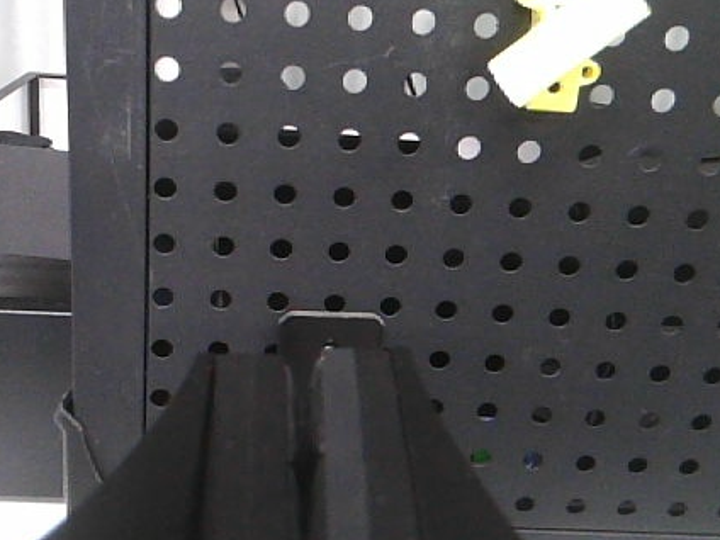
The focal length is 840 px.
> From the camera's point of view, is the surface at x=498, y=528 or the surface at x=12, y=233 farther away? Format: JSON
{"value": "surface at x=12, y=233"}
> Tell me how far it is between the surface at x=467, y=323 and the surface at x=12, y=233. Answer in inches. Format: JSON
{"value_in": 5.8}
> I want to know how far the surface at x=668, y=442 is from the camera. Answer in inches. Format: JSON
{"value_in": 10.2}
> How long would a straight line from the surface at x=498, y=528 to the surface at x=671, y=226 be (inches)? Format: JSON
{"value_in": 6.7}
